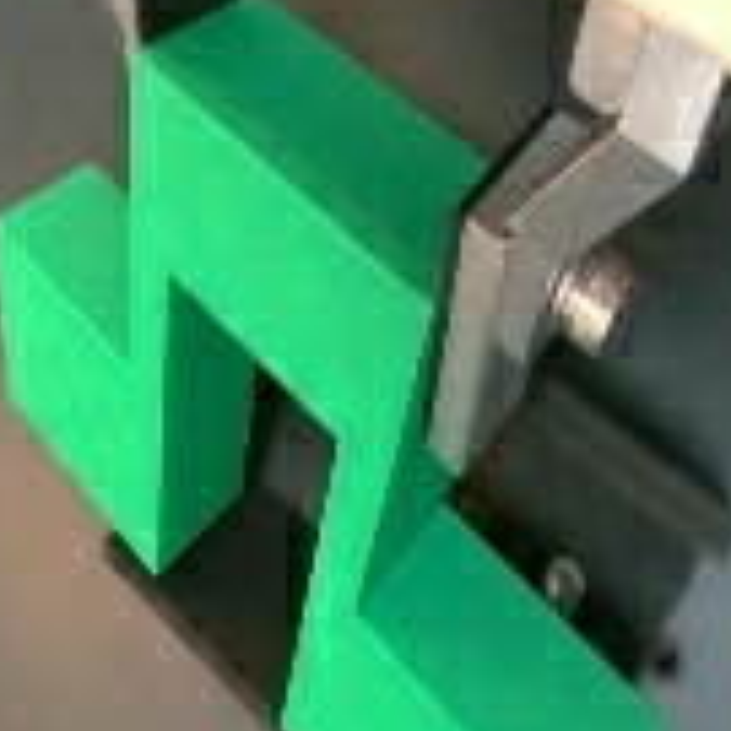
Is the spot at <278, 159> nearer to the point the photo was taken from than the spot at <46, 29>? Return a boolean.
True
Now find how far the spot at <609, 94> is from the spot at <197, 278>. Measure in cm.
7.4 cm.
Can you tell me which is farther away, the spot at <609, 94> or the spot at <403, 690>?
The spot at <403, 690>.
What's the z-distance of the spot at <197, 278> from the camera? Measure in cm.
15.1 cm.
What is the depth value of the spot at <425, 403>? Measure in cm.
13.4 cm.
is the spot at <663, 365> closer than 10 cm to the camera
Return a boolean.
False
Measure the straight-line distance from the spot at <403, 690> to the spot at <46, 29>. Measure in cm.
20.1 cm.
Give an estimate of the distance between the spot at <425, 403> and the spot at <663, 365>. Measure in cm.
9.2 cm.
